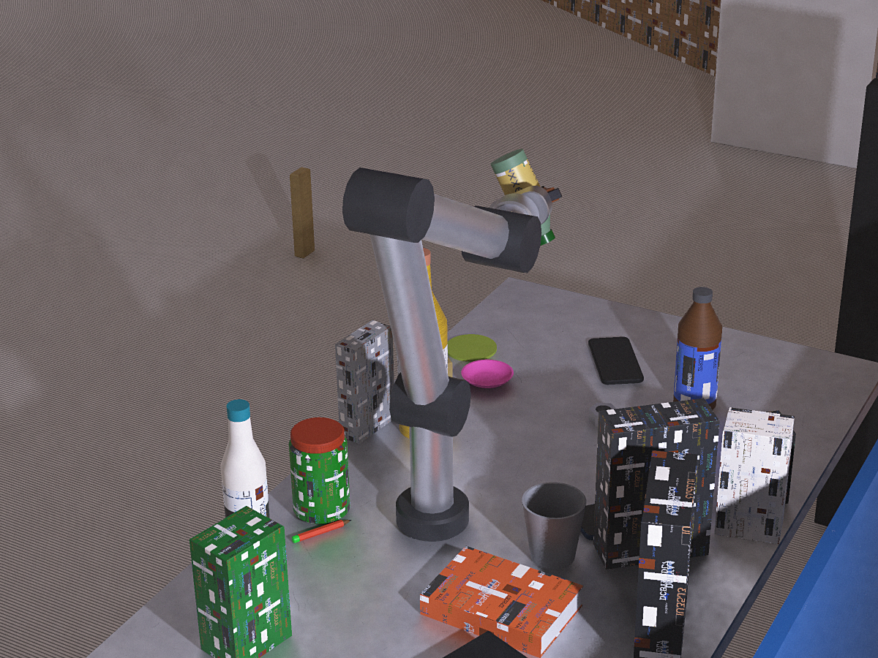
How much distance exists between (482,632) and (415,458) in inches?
10.64

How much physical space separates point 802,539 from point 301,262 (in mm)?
1854

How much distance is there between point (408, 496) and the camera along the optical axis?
2.281m

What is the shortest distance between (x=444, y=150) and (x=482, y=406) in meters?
3.106

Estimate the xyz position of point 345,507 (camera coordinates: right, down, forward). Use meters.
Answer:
(-0.131, 0.251, 2.287)

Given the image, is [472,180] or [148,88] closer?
[472,180]

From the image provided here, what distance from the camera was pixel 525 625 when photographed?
2033 millimetres

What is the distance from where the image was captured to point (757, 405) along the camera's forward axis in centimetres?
254.8

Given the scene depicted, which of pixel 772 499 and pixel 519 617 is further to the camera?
pixel 772 499

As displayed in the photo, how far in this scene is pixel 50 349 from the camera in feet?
14.390

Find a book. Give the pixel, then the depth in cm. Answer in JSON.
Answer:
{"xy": [502, 600], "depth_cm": 207.7}

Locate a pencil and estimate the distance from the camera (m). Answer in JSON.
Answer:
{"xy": [319, 531], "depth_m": 2.257}

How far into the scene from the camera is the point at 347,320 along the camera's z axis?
14.783 feet

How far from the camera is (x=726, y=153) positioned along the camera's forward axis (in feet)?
18.104

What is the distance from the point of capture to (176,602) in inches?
84.06

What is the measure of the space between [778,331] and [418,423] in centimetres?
244.5

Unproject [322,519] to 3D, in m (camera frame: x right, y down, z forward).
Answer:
(-0.163, 0.267, 2.272)

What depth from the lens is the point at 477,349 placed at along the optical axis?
2706mm

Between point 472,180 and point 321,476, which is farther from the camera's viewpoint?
point 472,180
